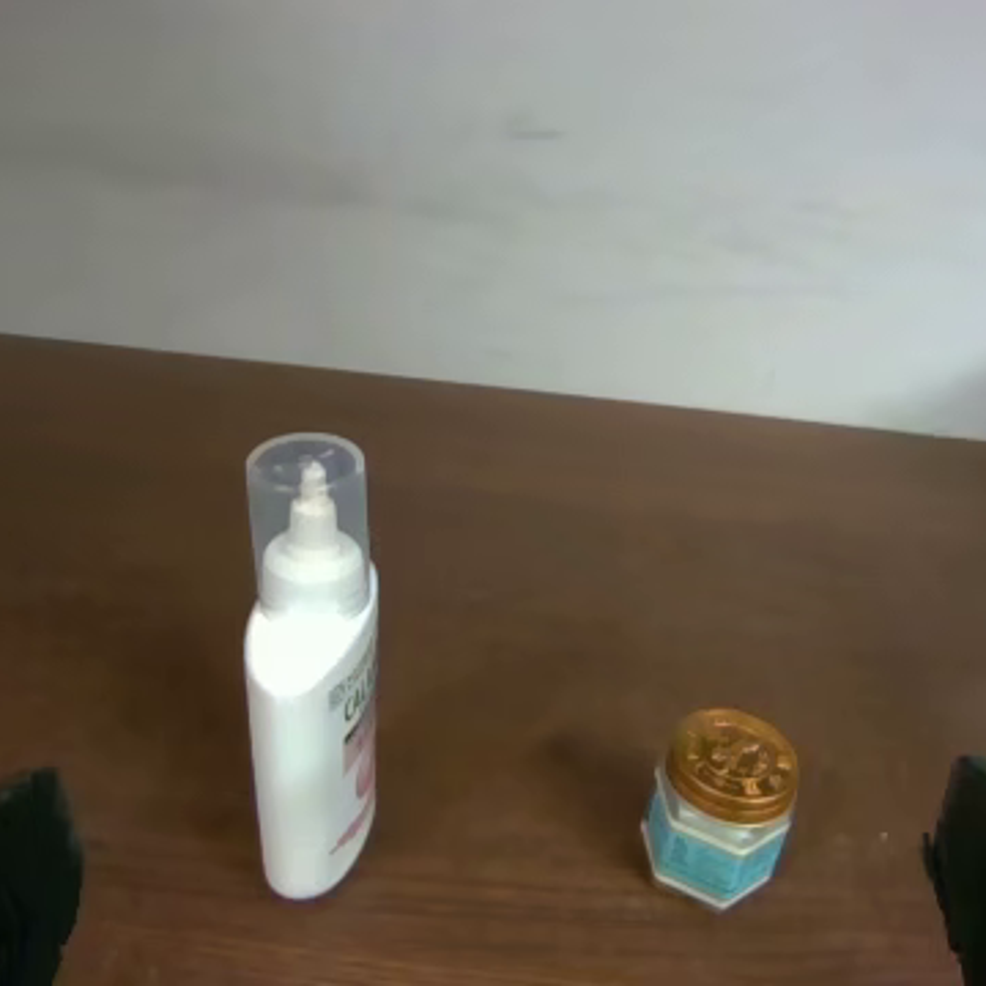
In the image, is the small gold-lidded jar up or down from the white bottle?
down
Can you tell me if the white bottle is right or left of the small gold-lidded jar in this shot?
left
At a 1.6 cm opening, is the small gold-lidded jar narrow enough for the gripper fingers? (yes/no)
no
